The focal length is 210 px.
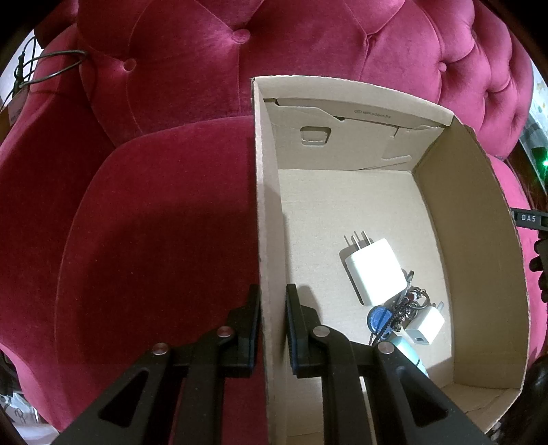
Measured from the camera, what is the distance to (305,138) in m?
0.193

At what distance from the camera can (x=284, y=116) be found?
0.168 metres

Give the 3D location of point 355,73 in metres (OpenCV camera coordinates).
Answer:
(0.130, -0.246, 0.228)

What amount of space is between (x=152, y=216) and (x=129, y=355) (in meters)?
0.159

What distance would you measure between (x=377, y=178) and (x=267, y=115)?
0.528 ft

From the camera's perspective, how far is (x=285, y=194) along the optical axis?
22.0 cm

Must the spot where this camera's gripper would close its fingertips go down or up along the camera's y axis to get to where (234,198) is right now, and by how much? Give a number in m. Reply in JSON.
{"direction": "up", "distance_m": 0.075}

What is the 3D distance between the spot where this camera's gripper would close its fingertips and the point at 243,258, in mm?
72

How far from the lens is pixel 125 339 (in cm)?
16.0

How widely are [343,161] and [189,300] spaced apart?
0.218 metres

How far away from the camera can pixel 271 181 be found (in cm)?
11.7

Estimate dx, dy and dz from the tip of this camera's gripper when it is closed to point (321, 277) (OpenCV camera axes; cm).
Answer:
(4.9, 0.3, 5.7)

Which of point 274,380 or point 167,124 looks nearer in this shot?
point 274,380

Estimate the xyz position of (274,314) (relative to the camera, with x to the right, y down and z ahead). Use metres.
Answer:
(0.002, 0.030, 0.078)

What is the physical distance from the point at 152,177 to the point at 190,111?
0.442 ft

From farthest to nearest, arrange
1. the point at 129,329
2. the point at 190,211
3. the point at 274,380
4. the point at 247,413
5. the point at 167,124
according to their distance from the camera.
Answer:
the point at 167,124, the point at 190,211, the point at 129,329, the point at 247,413, the point at 274,380

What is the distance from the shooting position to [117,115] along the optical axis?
262mm

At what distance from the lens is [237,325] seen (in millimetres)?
80

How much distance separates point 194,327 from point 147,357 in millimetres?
121

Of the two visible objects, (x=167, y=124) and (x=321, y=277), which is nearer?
(x=321, y=277)

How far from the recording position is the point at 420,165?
0.217 metres

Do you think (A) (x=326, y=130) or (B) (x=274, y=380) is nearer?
(B) (x=274, y=380)

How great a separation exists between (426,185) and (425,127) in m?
0.081

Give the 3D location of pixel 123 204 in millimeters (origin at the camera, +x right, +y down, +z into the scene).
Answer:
(-193, -42, 231)

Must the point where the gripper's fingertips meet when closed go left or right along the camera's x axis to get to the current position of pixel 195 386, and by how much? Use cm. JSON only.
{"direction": "left", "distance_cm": 2.2}

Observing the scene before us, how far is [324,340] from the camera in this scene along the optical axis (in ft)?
0.237

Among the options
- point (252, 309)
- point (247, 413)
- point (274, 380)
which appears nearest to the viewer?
point (274, 380)
